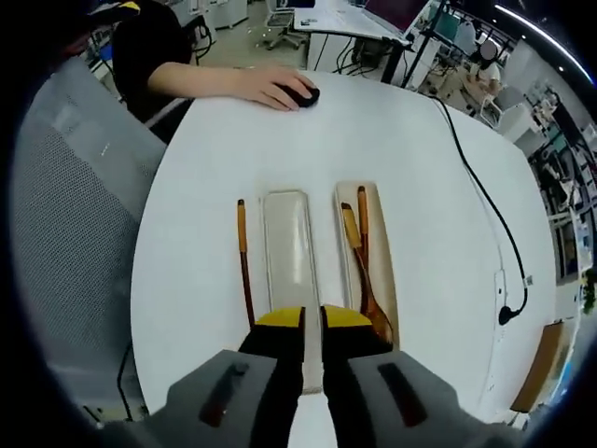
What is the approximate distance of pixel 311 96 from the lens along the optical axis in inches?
11.23

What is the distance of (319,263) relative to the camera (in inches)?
8.21

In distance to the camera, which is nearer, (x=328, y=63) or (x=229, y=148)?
(x=229, y=148)

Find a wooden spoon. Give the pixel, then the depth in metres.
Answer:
[376, 313], 0.180 metres

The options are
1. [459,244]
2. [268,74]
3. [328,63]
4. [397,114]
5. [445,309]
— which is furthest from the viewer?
[328,63]

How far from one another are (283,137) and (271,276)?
7.55 inches

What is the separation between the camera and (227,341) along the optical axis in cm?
16.8

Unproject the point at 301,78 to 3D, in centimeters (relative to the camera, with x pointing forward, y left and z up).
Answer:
(27.2, 1.1, 23.5)

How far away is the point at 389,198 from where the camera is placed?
24.7cm

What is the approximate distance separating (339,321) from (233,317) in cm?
13.8

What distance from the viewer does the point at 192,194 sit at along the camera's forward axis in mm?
225

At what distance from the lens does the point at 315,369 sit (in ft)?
0.541

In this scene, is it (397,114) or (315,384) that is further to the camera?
(397,114)

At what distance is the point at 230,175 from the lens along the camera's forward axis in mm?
239

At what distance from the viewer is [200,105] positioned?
0.962 ft

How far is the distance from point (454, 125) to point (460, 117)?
89 millimetres

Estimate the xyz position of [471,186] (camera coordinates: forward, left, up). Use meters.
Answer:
(0.280, -0.312, 0.062)

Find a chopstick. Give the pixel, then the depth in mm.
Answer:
(363, 234), 216 mm

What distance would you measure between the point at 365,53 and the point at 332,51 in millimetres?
473
